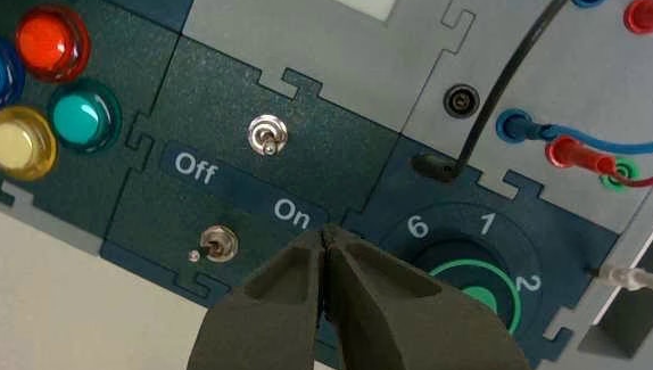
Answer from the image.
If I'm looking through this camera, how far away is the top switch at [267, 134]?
That's 20.2 centimetres.

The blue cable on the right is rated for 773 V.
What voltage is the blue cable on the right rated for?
The blue cable is rated for 773 V.

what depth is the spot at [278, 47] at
Estimated at 19.4 centimetres.

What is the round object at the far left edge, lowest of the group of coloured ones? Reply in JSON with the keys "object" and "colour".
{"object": "round button or indicator light", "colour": "yellow"}

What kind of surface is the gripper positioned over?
It is over a grey and dark blue-green control panel made to look like interlocking puzzle pieces.

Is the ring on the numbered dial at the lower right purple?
No, the ring on the numbered dial is green.

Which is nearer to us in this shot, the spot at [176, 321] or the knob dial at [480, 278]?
It's the knob dial at [480, 278].

